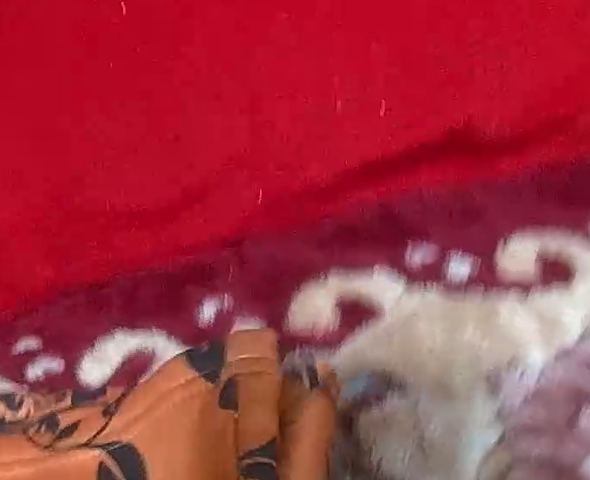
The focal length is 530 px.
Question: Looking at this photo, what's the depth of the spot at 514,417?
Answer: That's 185 mm.

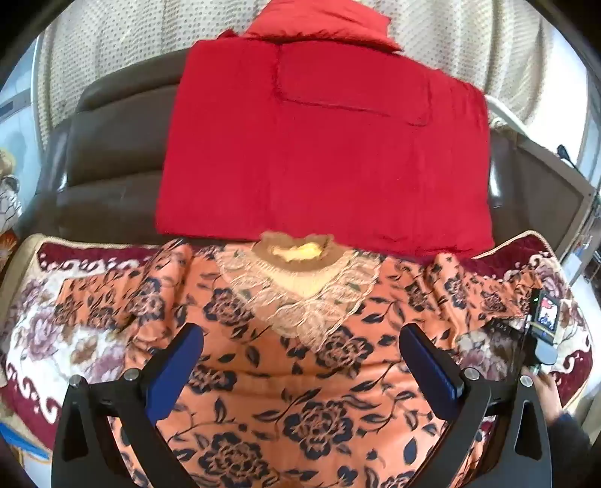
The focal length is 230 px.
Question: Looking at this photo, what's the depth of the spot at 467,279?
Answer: That's 358 mm.

